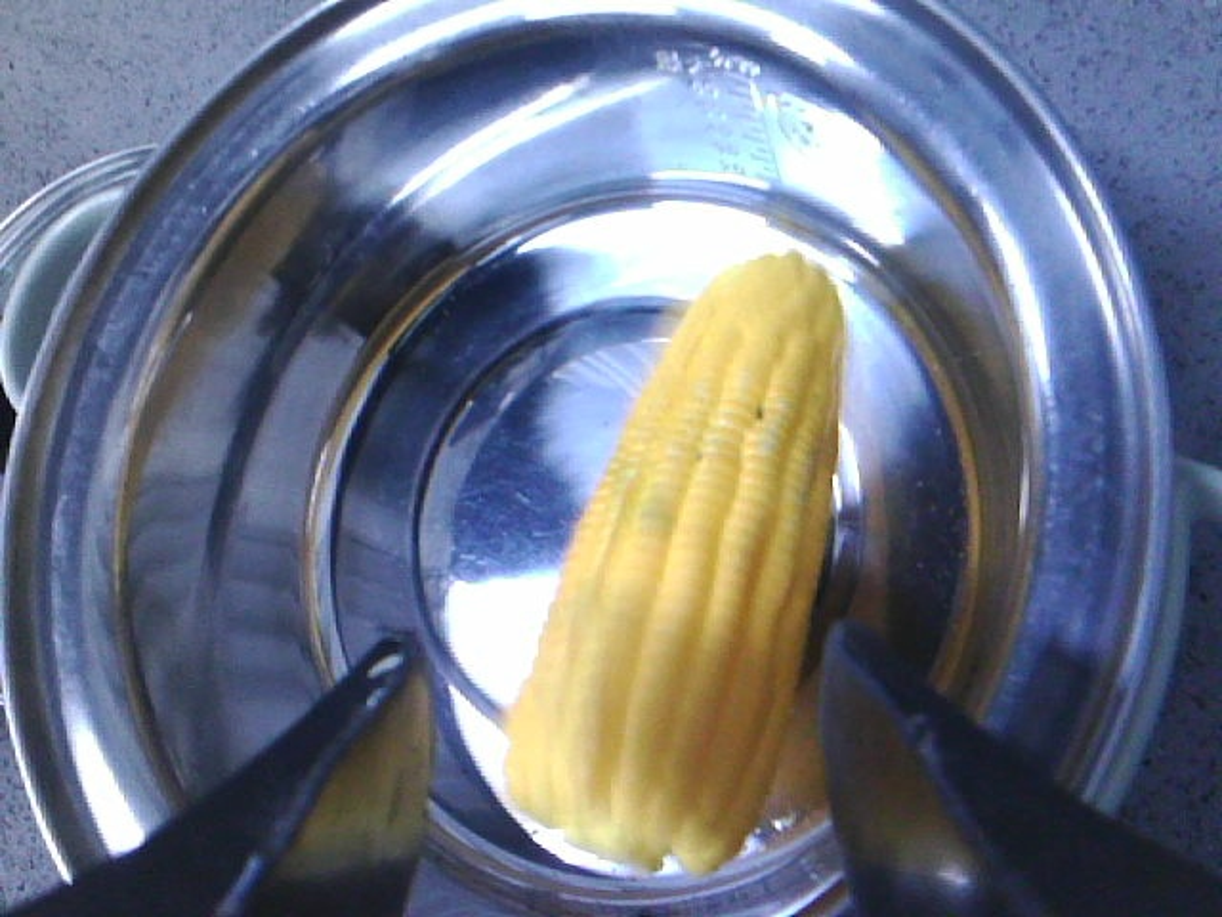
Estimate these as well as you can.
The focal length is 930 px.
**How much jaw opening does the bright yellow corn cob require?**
About 5.1cm

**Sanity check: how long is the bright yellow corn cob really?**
About 13.4cm

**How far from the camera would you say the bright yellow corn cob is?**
About 17.5cm

